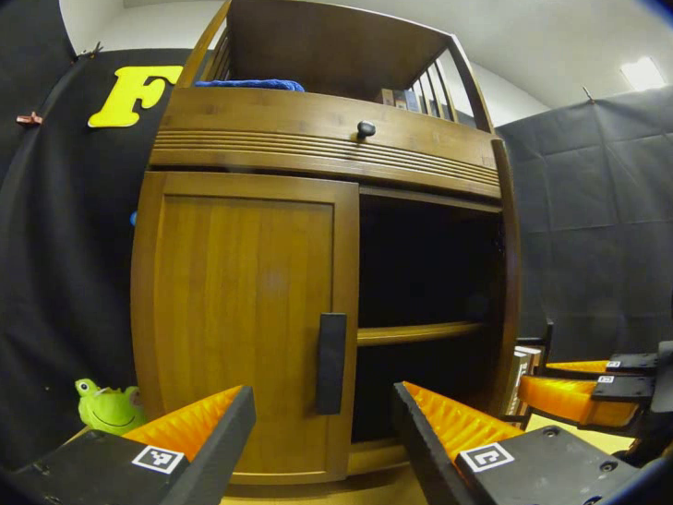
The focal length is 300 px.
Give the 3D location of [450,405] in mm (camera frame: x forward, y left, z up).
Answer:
(112, -54, -80)

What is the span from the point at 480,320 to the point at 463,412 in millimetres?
468

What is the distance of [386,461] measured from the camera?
417 mm

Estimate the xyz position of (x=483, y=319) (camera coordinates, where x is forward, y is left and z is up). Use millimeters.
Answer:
(503, -282, -146)

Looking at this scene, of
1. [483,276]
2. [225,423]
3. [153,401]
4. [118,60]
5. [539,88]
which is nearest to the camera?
[225,423]

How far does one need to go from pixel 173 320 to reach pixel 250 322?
97mm

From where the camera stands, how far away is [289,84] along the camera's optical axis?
1.394ft

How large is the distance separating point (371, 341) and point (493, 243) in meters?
0.316

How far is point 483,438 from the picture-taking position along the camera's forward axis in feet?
0.260

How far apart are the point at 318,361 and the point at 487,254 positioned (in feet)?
1.266

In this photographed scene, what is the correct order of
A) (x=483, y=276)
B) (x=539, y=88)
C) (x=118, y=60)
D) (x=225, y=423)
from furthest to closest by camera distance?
(x=539, y=88) > (x=118, y=60) > (x=483, y=276) > (x=225, y=423)

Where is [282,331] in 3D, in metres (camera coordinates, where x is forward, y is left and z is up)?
(0.345, 0.066, -0.111)

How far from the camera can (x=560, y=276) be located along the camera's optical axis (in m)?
1.015

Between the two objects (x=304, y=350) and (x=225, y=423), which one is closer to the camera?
(x=225, y=423)

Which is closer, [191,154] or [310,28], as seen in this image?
[191,154]

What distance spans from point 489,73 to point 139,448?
327.4 cm

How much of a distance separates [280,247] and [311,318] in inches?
4.19

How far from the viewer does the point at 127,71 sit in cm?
66.6

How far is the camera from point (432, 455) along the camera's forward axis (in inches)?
2.92

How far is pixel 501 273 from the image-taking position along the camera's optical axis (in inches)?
18.61

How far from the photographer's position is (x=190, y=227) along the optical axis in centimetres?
32.6

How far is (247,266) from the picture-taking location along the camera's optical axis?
34.1 centimetres

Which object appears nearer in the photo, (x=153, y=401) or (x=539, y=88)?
(x=153, y=401)
